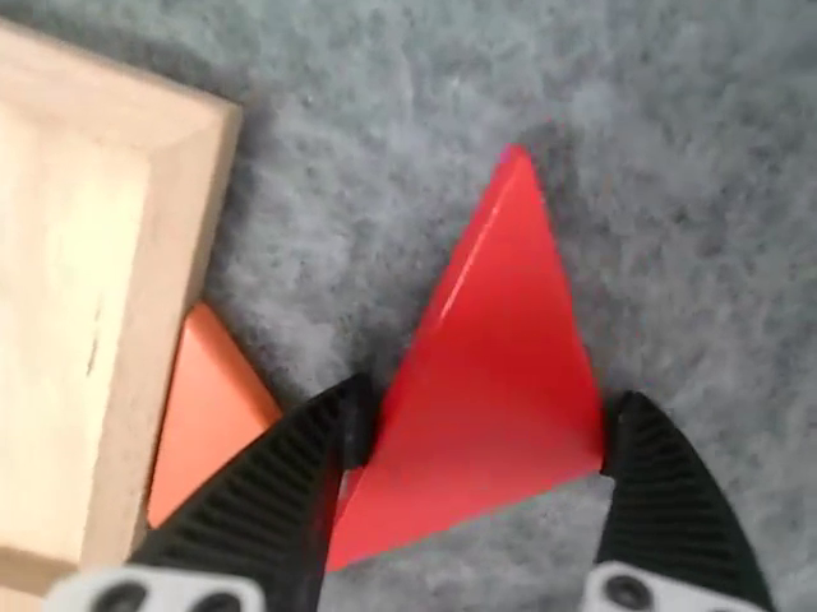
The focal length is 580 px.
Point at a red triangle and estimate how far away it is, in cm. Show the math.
Location: (492, 421)
Edges: (409, 350), (602, 440)
Size in pixels = √((602 - 409)² + (440 - 350)²) = 213 px
True size ≈ 4.3 cm
Depth = focal length × true size / size in pixels = 580 × 4.3 / 213 = 11.7 cm
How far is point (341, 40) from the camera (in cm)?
9.6
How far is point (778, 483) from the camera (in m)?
0.129
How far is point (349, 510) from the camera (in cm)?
12.1
